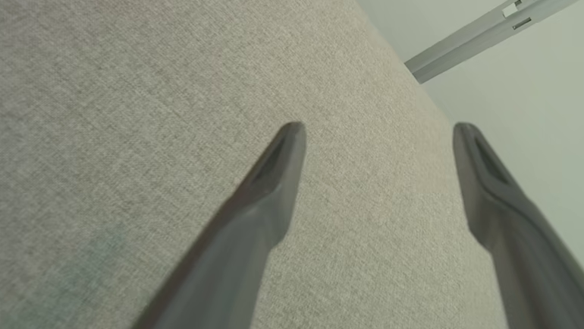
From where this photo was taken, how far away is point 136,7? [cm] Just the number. 18.7
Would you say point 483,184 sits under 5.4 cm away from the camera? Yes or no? No.
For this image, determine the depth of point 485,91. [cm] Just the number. 71.6
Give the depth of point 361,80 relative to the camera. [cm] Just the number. 30.6
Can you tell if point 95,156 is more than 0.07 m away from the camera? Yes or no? Yes.
